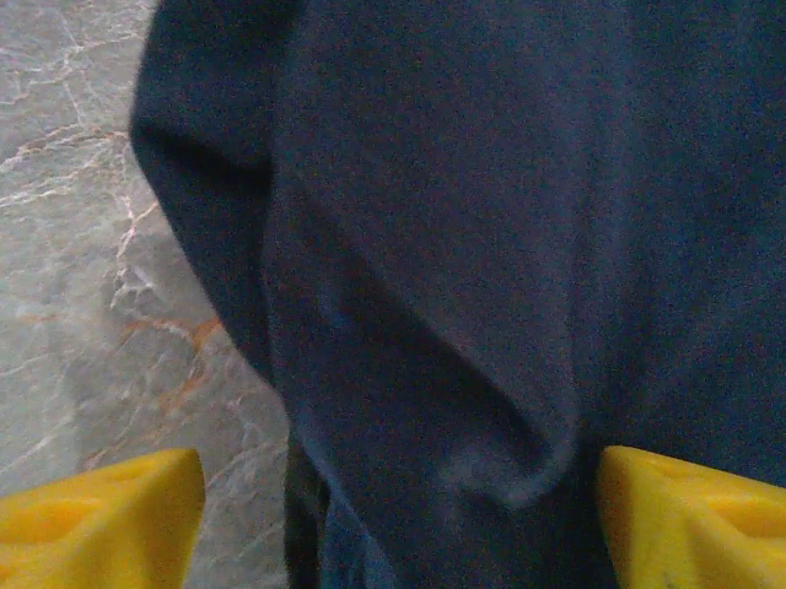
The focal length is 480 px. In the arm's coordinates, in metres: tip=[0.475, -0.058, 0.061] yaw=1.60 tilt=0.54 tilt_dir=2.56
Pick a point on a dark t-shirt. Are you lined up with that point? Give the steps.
Dark t-shirt: at (549, 180)
Spot straight below the gripper: (400, 470)
Offset right in the image: about 0.032 m
Offset up in the image: about 0.057 m
Image right, in the arm's axes = (cos(yaw), sin(yaw)) = (cos(1.60), sin(1.60)) = (-0.029, 1.000)
Image up, in the arm's axes = (-sin(yaw), cos(yaw)) = (-1.000, -0.029)
Move = offset right * image right + offset up * image up = 0.032 * (-0.029, 1.000) + 0.057 * (-1.000, -0.029) = (-0.058, 0.030) m
New position = tip + move = (0.475, -0.058) + (-0.058, 0.030) = (0.417, -0.028) m
Distance to move = sqrt((-0.058)^2 + 0.030^2) = 0.065 m
Lined up (within 0.02 m)? 0.065 >= 0.02, so no
